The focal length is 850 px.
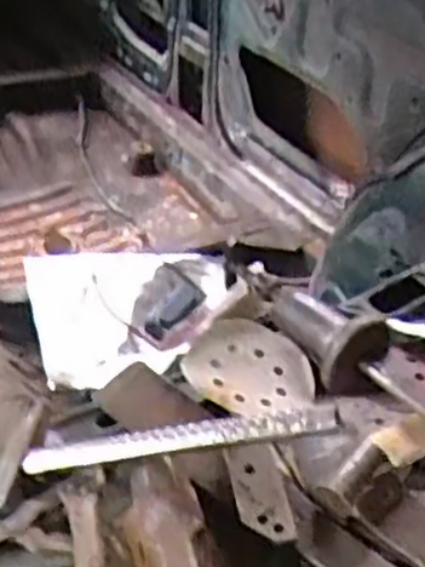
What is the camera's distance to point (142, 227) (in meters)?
1.680

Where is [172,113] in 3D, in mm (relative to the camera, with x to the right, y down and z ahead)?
(-82, -353, 1837)

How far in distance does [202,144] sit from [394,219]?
0.656m

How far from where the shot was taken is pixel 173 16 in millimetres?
1754

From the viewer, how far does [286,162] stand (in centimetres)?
148.1

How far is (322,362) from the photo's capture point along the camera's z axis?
764 mm

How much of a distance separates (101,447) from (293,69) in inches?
36.03

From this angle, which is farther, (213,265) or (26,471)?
(213,265)

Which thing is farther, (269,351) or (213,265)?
(213,265)

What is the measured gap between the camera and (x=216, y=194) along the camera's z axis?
5.340ft

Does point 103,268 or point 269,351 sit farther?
point 103,268

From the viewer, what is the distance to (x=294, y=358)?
792 millimetres

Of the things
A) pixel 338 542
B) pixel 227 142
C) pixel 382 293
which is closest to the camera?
pixel 338 542

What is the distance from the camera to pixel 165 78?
1.858 m

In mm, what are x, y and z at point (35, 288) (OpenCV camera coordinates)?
(-265, 10, 1297)

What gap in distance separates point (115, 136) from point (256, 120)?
1.464ft

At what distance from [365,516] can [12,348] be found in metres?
0.709

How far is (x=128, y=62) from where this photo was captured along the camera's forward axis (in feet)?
6.794

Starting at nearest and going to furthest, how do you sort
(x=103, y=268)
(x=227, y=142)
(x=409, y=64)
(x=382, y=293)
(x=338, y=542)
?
(x=338, y=542), (x=382, y=293), (x=409, y=64), (x=103, y=268), (x=227, y=142)

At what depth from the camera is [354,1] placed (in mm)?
1163

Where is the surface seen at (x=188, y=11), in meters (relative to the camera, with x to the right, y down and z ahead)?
(-0.044, -0.508, 1.668)

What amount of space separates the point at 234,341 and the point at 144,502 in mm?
212

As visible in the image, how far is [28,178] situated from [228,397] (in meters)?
1.255
